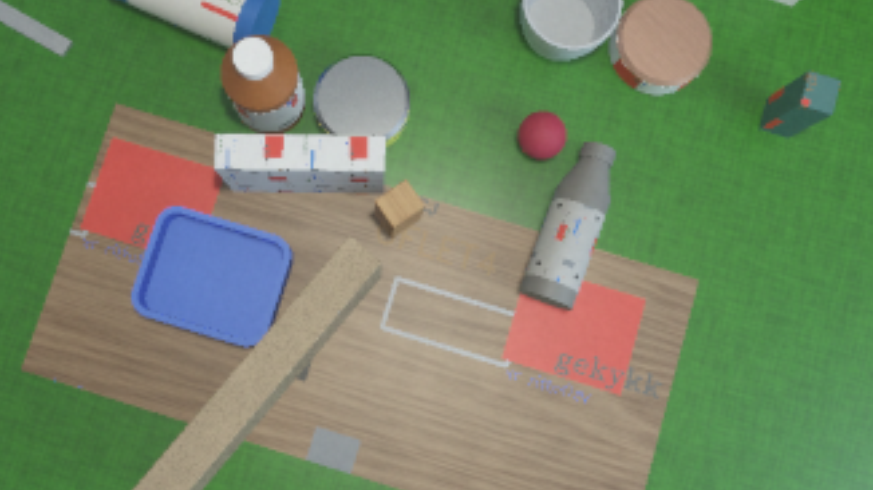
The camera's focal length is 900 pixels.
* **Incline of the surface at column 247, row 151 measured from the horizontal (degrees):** 0
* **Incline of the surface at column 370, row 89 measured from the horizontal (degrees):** 0
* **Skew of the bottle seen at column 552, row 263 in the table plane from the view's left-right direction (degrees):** 69
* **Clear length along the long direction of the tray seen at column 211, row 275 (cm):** 11
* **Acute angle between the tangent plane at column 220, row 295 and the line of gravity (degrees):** 90
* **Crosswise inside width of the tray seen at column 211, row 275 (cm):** 9
